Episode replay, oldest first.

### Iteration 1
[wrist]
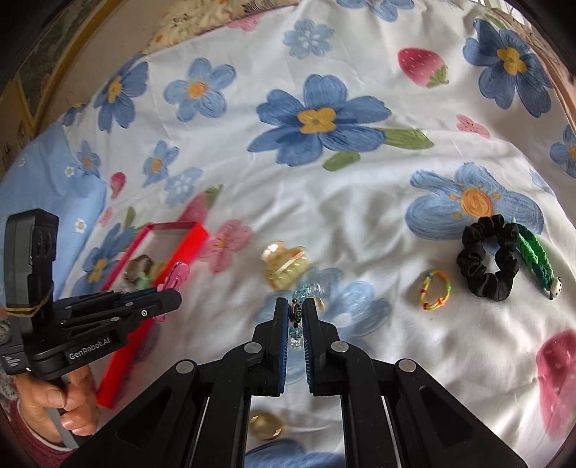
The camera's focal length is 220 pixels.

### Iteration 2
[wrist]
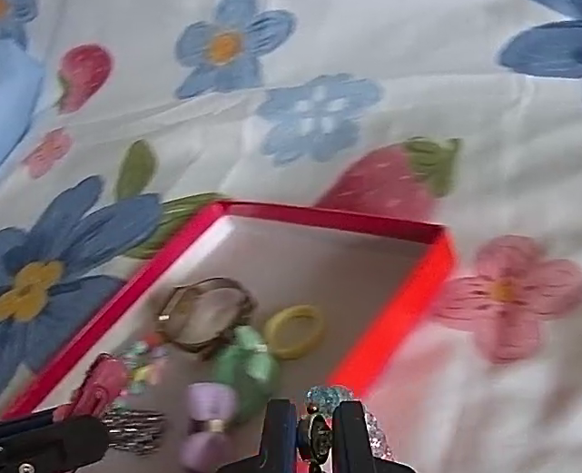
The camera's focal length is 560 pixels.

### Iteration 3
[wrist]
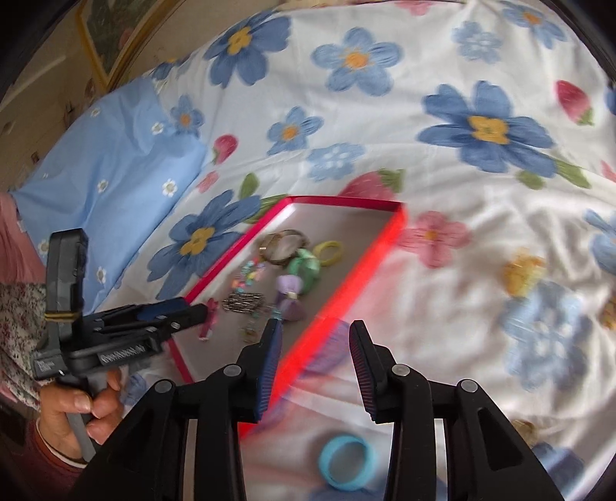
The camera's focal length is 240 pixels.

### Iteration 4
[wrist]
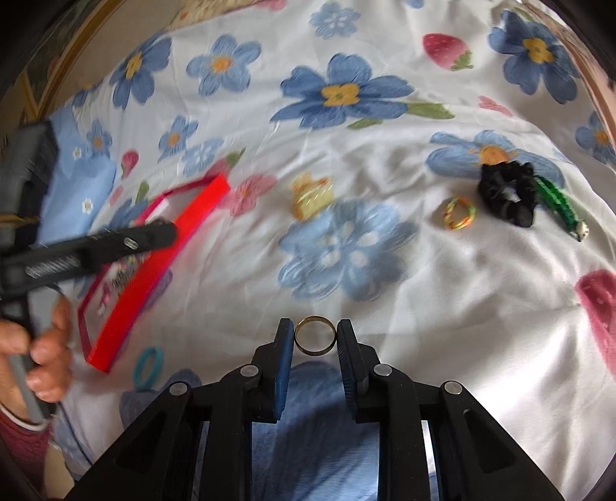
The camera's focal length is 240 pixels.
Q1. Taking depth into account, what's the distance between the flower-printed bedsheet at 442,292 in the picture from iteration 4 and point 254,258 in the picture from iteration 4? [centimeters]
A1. 15.1


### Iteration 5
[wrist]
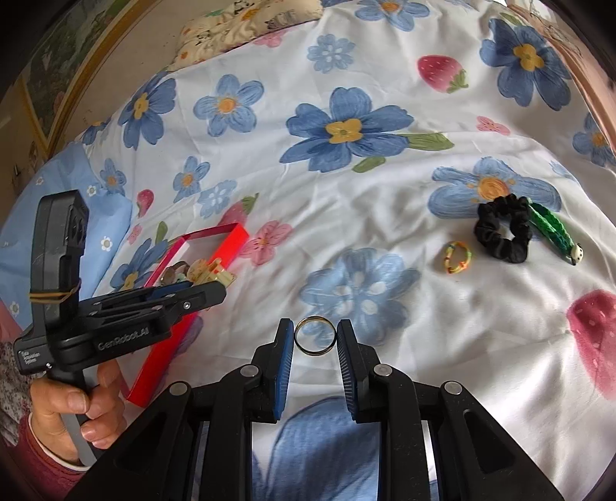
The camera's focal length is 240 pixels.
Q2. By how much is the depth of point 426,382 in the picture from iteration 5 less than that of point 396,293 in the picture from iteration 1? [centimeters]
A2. 2.9


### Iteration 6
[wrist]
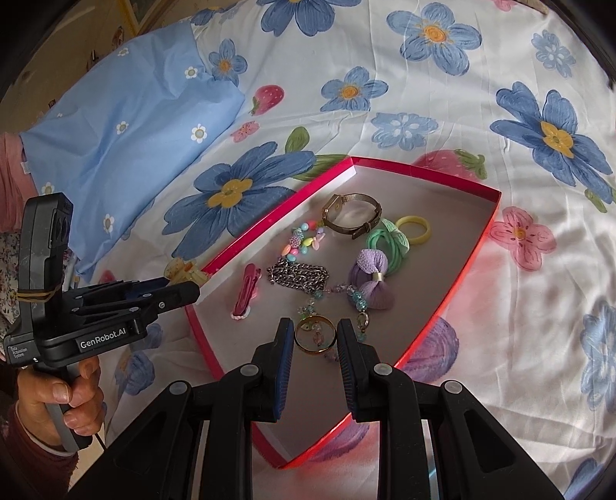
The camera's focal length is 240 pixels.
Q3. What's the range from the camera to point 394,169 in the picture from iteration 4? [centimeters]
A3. 21.9

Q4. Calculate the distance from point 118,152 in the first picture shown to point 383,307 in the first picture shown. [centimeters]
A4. 78.6

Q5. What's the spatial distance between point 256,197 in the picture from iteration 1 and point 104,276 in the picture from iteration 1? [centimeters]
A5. 39.9

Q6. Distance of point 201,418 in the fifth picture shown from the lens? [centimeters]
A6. 6.3

